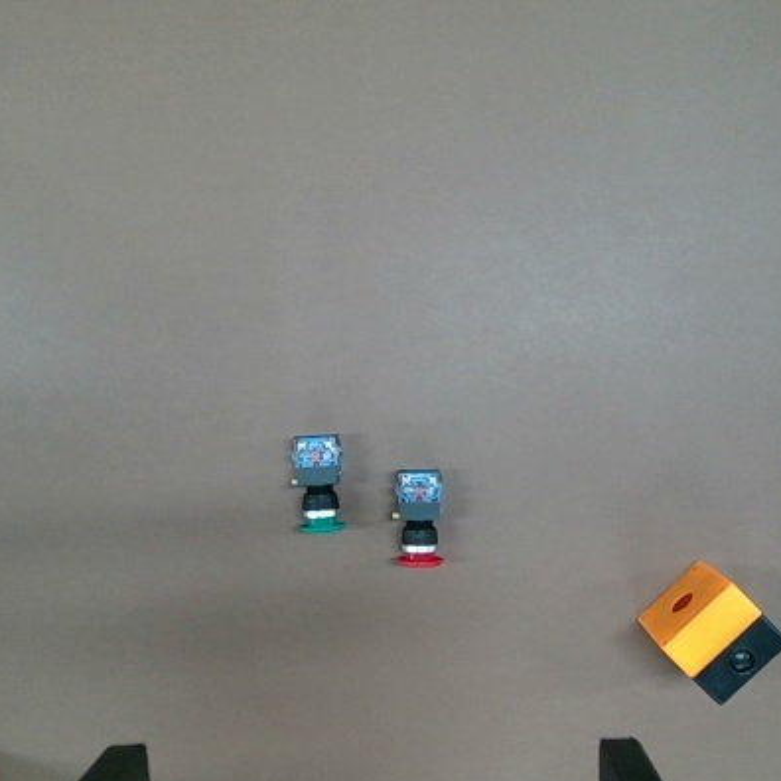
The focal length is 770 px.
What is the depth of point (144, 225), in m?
0.608
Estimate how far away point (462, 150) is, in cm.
59.3
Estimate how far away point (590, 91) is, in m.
0.584
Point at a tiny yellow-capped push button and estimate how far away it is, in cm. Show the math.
Position in the image: (705, 622)
Opposite edges: (671, 588), (752, 674)
Size in pixels = sqrt((752 - 671)^2 + (674 - 588)^2) = 118 px
True size ≈ 8.8 cm
Depth = focal length * true size / size in pixels = 770 * 8.8 / 118 = 57.4 cm
